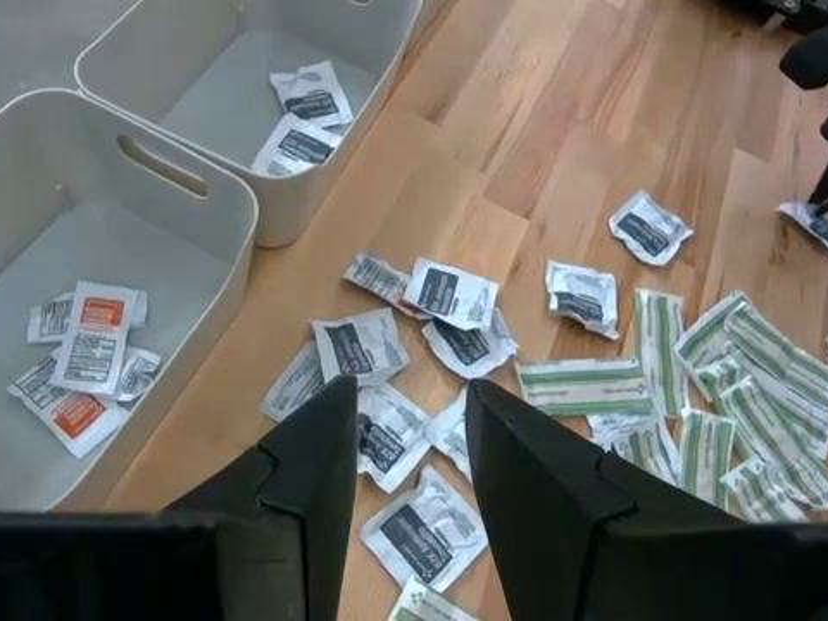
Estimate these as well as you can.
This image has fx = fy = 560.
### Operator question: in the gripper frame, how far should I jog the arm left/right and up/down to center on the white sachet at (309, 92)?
5.5 centimeters left, 6.9 centimeters up

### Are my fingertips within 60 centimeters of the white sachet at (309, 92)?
yes

